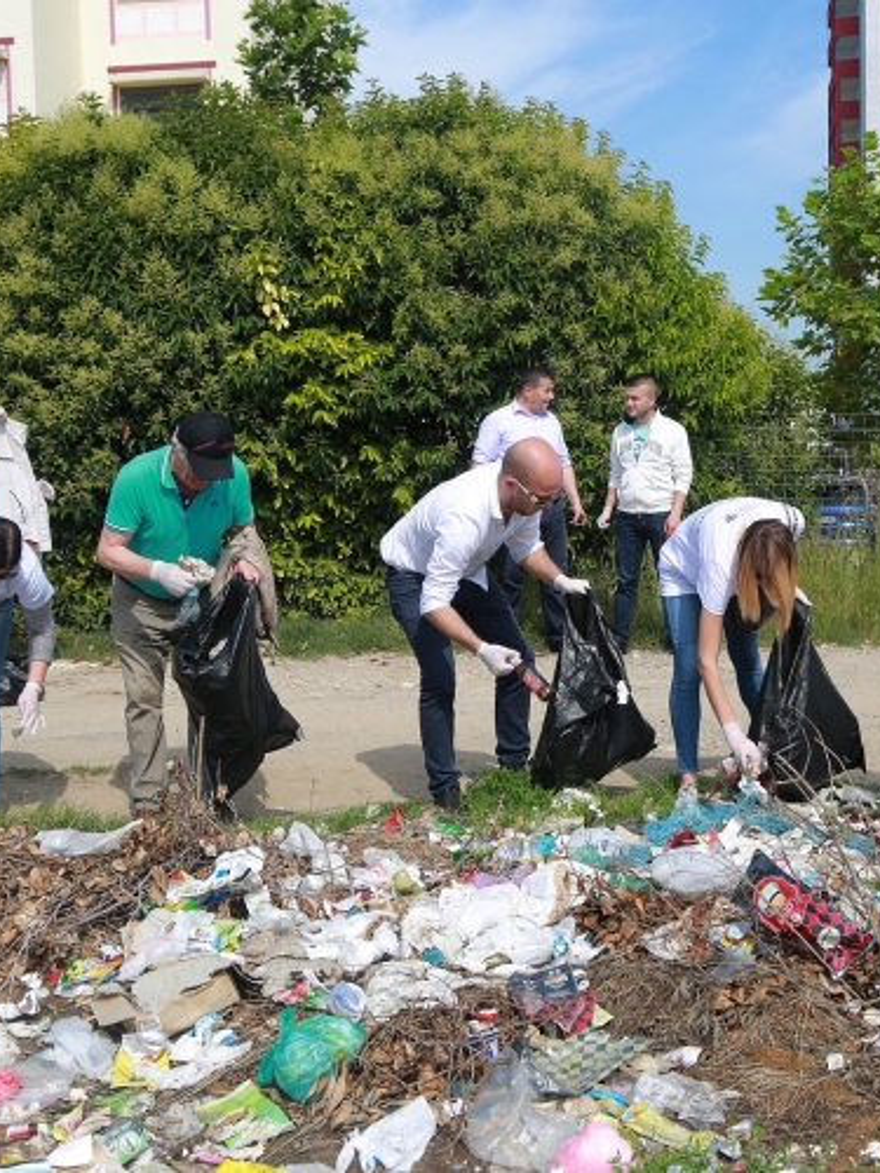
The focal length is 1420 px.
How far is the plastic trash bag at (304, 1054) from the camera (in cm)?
349.4
